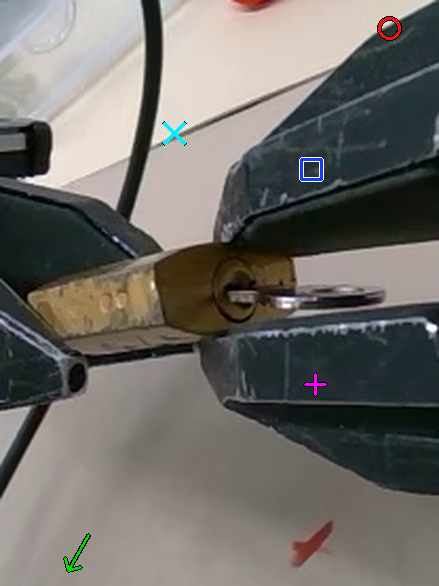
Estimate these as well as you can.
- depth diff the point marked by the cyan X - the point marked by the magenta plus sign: 35.3 cm
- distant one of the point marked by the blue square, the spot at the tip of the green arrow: the spot at the tip of the green arrow
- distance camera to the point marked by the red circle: 6.8 cm
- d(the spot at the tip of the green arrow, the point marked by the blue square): 22.1 cm
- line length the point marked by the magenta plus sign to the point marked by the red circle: 3.0 cm
